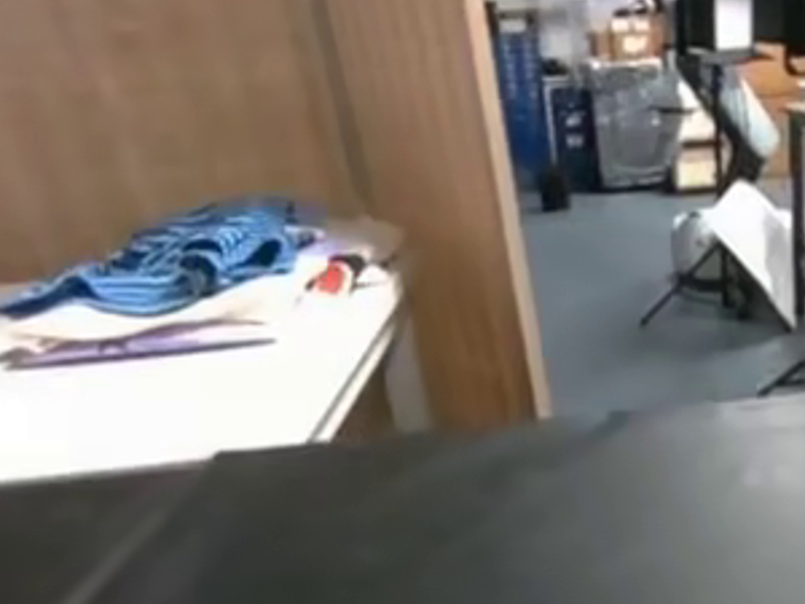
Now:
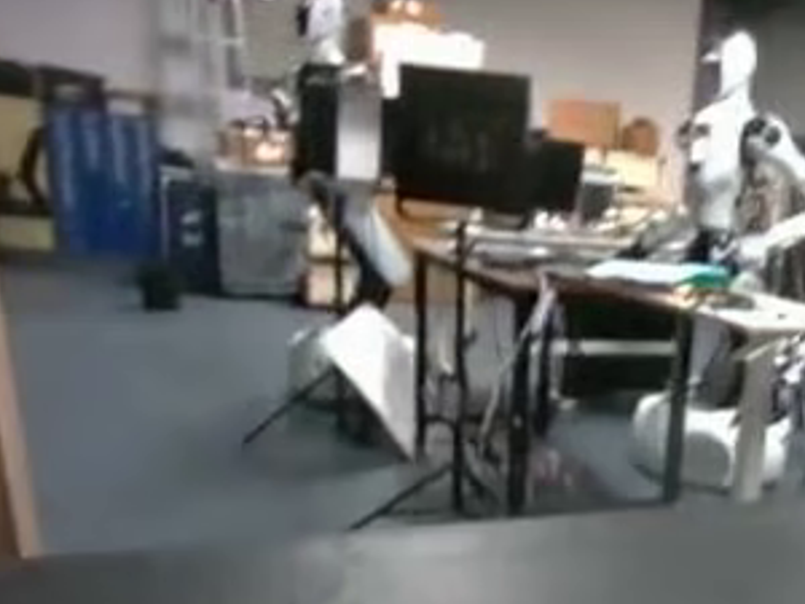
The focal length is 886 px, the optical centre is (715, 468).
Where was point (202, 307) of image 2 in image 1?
[588, 203]
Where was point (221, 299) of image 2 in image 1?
[603, 194]
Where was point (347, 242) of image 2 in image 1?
[721, 119]
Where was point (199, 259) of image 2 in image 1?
[582, 159]
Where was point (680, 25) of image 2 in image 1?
out of view
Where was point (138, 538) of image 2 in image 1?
[572, 414]
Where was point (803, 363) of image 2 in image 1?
out of view
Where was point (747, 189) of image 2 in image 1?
out of view
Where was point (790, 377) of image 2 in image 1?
out of view
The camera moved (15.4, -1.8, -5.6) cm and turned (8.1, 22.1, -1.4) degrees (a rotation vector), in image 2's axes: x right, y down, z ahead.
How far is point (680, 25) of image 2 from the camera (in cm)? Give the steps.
Match in image 1: out of view, so can't triangulate
Depth by eye: about 722.9 cm
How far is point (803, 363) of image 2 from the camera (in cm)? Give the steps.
Match in image 1: out of view, so can't triangulate
Depth by eye: about 217.0 cm
